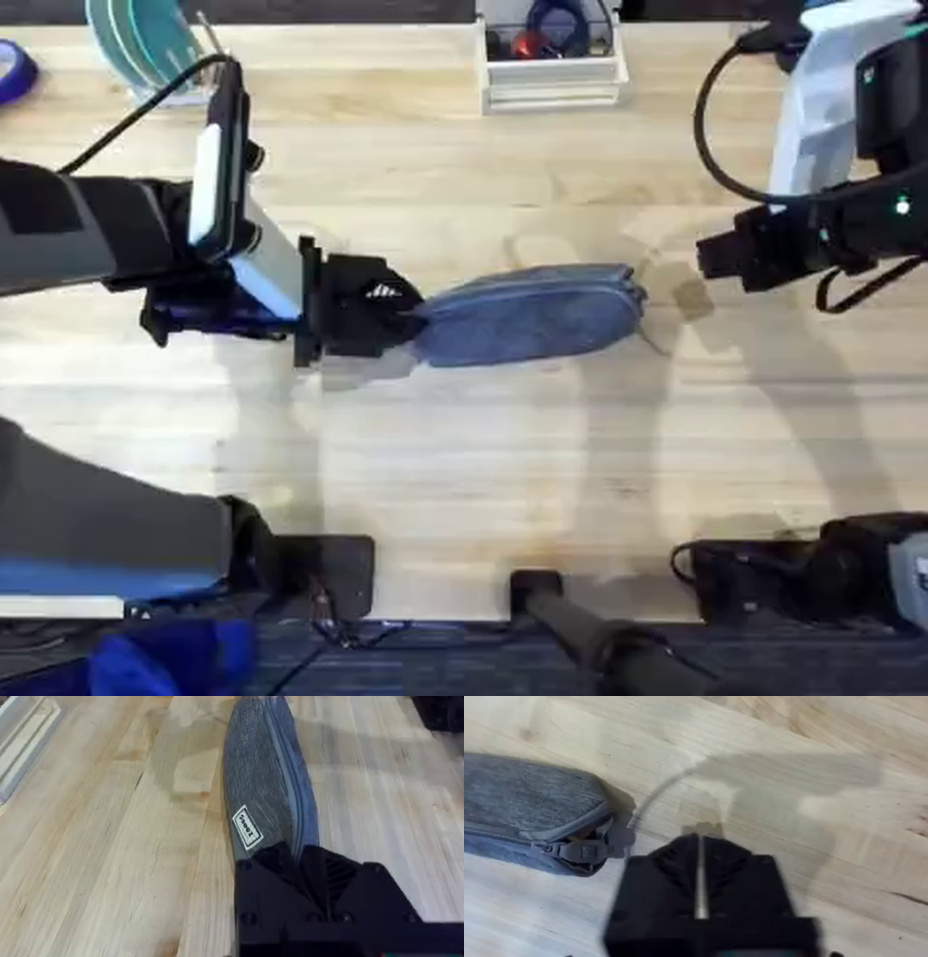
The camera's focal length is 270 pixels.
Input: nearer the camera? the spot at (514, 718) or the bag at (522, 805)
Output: The bag at (522, 805)
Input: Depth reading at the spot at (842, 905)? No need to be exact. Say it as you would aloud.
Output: Twenty-six centimetres
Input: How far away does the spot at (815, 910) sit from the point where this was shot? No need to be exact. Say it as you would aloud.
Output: Twenty-six centimetres
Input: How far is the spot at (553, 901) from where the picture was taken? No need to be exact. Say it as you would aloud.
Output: Twenty-eight centimetres
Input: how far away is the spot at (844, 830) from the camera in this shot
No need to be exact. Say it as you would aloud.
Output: Twenty-five centimetres
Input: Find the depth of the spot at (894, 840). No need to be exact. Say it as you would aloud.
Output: Twenty-five centimetres
